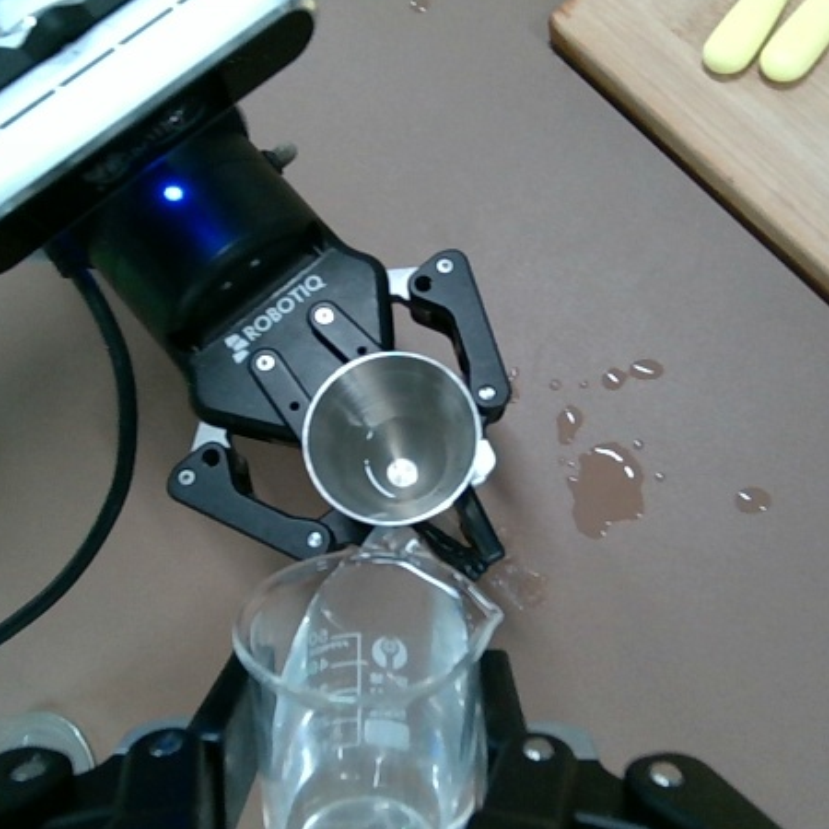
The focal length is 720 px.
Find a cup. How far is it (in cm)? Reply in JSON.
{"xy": [361, 642], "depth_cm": 16.3}
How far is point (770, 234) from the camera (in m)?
0.318
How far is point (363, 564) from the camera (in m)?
0.174
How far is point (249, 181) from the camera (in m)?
0.227
